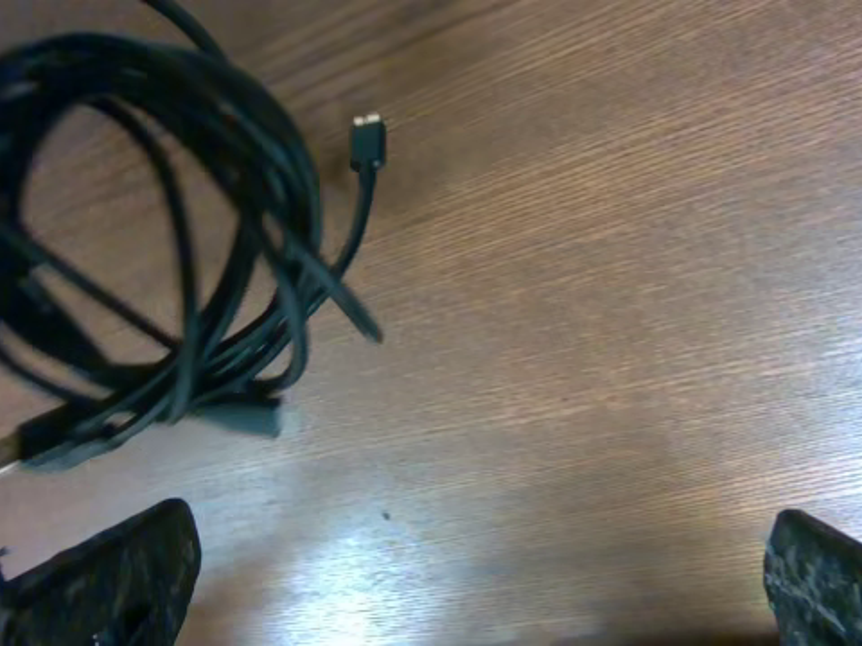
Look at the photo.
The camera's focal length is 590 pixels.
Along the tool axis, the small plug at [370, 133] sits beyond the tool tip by 213 mm.
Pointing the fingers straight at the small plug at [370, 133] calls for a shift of 56 mm left and 38 mm up.
